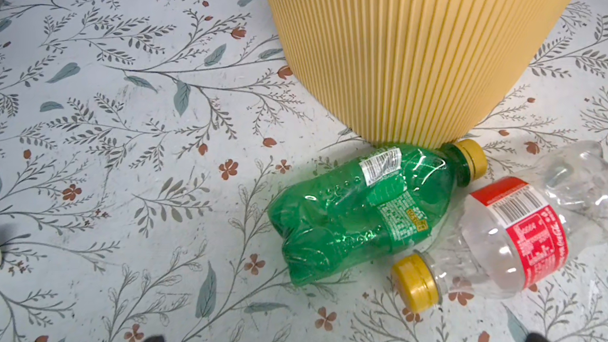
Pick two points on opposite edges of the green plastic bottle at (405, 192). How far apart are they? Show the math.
True size ≈ 15.4 cm
Edge pixels: (283, 244), (486, 159)
Size in pixels = sqrt((486 - 283)^2 + (244 - 159)^2) = 220 px
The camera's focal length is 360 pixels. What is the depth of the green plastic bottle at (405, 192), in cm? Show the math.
Distance = focal length * true size / size in pixels = 360 * 15.4 / 220 = 25.2 cm
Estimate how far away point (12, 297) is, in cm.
25.4
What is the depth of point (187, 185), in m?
0.291
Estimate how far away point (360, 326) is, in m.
0.236
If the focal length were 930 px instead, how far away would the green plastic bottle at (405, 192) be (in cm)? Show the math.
Distance = focal length * true size / size in pixels = 930 * 15.4 / 220 = 65.1 cm
